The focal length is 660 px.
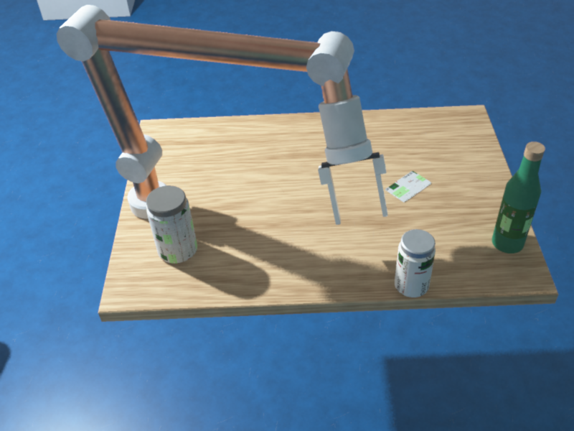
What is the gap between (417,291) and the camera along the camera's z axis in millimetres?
1154

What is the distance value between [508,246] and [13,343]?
1594 millimetres

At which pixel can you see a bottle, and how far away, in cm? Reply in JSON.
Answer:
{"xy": [519, 202], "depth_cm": 114.6}

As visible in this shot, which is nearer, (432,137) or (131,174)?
(131,174)

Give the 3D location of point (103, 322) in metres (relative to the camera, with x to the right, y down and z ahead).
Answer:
(-0.596, 0.349, 2.147)

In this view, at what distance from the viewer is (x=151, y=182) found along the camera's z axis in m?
1.296

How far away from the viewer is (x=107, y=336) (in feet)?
6.917

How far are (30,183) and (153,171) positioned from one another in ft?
5.106

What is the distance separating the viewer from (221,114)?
2.920 metres

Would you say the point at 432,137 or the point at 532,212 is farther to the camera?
the point at 432,137

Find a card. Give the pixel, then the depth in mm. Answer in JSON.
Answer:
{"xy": [408, 186], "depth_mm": 1375}

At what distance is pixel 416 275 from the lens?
112.3 centimetres

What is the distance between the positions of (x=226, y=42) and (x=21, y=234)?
5.436 feet

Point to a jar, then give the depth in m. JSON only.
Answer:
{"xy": [415, 263], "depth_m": 1.102}

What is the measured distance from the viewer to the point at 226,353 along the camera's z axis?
2.048 metres

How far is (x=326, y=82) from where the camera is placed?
43.83 inches

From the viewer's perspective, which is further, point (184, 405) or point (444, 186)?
point (184, 405)

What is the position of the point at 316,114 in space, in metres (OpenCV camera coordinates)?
(0.071, -0.239, 1.564)

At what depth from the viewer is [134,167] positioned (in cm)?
124.5

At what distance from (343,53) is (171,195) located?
0.388m
